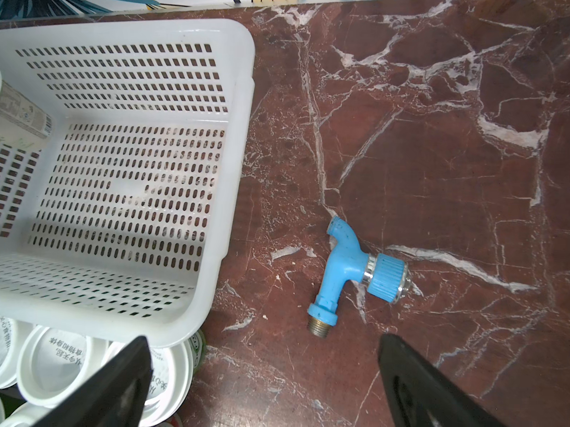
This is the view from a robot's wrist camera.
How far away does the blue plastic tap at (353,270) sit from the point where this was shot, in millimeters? 235 millimeters
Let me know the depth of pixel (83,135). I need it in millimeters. 320 millimeters
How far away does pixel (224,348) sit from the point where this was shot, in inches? 9.8 inches
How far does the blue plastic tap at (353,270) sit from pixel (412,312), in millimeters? 72 millimeters
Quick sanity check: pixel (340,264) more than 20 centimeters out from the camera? Yes
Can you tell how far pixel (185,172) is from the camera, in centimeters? 29.4 centimeters
